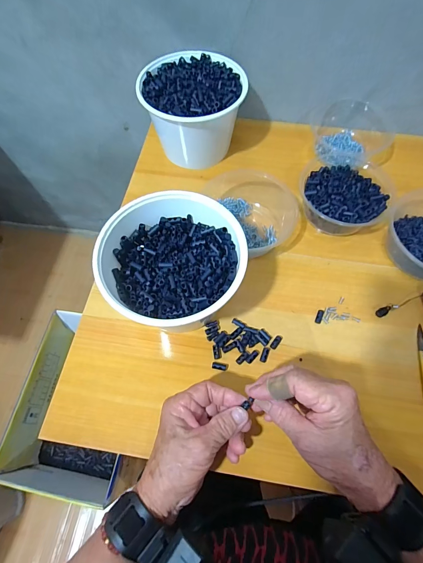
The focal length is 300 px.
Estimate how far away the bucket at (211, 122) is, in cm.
52.0
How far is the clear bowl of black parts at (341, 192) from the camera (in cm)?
47.5
